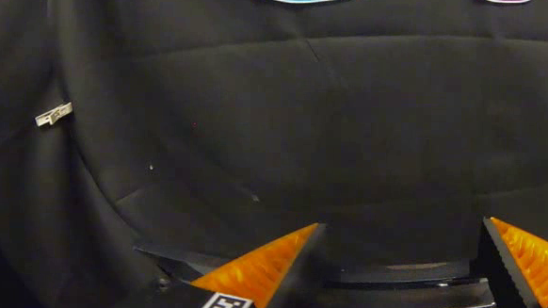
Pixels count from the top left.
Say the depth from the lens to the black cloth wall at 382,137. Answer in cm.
About 50.3 cm
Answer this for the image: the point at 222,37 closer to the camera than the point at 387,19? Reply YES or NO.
NO
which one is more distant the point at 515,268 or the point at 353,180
The point at 353,180
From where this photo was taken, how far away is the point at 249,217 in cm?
About 70.6 cm
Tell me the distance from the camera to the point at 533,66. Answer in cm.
About 35.1 cm
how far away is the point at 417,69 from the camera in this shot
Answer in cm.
About 42.2 cm
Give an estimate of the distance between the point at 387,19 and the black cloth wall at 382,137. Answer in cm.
About 22.9 cm
